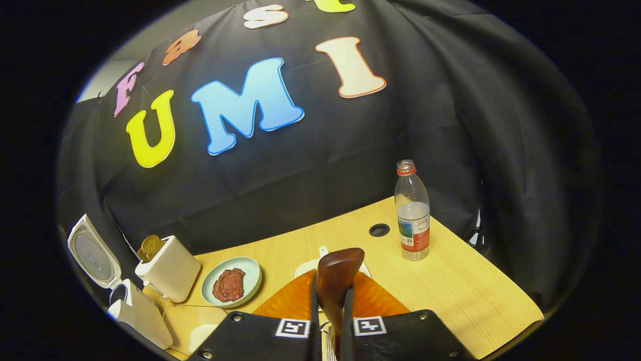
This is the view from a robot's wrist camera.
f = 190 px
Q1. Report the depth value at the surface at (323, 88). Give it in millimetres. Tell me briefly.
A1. It's roughly 528 mm from the lens.

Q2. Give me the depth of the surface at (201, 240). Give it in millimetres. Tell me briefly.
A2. It's 608 mm away.

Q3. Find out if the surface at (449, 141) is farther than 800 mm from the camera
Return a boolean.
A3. False

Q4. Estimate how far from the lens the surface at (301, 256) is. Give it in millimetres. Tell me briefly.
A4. About 430 mm from the camera.

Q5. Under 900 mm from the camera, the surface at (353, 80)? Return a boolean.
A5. True

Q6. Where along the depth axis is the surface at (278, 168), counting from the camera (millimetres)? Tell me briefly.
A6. 576 mm.

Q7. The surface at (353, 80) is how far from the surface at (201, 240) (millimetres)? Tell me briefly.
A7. roughly 883 mm

